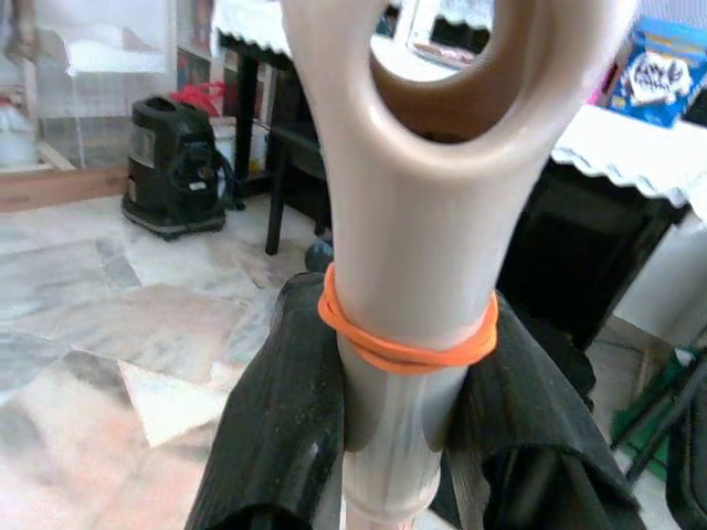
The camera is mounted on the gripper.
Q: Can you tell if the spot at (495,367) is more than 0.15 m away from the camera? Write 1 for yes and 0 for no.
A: 0
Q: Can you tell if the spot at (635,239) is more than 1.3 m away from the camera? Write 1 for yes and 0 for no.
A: 0
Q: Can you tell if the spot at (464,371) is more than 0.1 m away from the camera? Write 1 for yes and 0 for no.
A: 0
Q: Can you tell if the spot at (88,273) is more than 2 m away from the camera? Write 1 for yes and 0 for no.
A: 0
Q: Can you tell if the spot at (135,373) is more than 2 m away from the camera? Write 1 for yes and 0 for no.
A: 0
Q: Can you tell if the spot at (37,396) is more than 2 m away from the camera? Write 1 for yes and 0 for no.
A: 0
